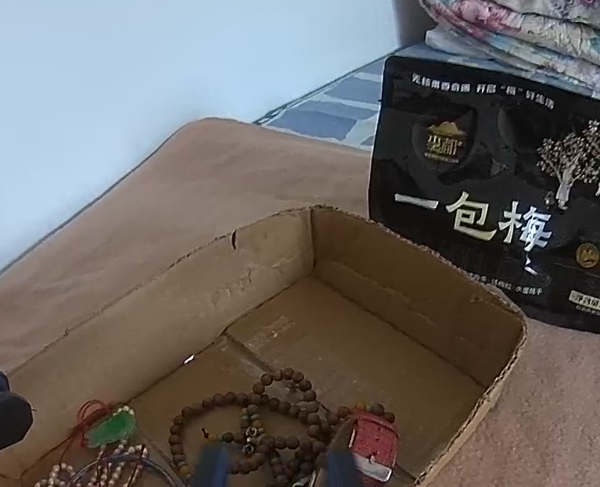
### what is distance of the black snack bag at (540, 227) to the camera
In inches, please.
approx. 11.6 in

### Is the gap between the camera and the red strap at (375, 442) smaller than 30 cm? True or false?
true

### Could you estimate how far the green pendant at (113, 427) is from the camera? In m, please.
approx. 0.231 m

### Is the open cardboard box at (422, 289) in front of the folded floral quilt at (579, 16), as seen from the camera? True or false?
true

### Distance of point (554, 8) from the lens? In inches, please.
approx. 30.8 in

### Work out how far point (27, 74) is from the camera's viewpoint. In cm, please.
approx. 36.8 cm

